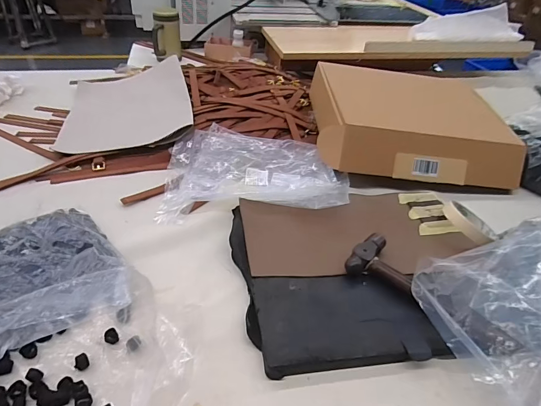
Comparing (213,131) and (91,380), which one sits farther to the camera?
(213,131)

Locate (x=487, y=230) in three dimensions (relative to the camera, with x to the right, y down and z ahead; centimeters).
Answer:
(34.0, 4.3, 58.7)

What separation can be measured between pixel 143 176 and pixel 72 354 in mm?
310

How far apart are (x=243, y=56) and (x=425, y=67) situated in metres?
0.591

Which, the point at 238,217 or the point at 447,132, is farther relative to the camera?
the point at 447,132

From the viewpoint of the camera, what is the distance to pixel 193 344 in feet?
1.265

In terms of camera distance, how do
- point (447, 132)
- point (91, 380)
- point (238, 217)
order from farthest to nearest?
point (447, 132), point (238, 217), point (91, 380)

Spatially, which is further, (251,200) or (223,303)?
(251,200)

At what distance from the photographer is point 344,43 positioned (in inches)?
51.75

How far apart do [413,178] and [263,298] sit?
1.281ft

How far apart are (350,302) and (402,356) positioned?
7.6 cm

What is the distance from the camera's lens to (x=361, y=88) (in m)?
0.814

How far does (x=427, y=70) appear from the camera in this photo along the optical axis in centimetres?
117.7

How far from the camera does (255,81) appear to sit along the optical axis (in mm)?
888

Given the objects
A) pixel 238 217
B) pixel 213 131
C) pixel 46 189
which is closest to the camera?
pixel 238 217

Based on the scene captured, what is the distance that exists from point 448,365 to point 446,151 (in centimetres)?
41.6

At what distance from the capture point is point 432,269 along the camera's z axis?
442mm

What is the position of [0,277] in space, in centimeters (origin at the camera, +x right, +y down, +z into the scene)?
(-28.0, 7.7, 34.6)

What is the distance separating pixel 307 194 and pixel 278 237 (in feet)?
0.281

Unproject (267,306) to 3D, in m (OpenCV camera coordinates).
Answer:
(-0.004, 0.122, 0.420)

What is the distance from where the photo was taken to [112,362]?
0.363 meters

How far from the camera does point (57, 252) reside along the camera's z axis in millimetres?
394

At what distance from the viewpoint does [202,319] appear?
1.348 feet
